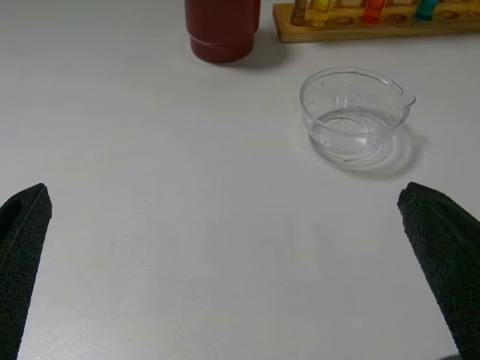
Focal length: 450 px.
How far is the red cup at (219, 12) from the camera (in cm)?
45.0
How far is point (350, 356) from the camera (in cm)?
27.8
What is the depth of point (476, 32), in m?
0.473
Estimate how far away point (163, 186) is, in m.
0.373
